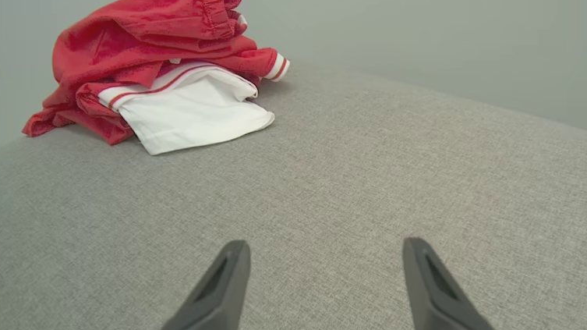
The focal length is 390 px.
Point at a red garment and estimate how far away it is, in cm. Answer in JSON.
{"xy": [175, 20], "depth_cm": 32.0}
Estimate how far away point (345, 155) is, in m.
0.316
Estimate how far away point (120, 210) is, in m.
0.292
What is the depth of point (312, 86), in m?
0.428
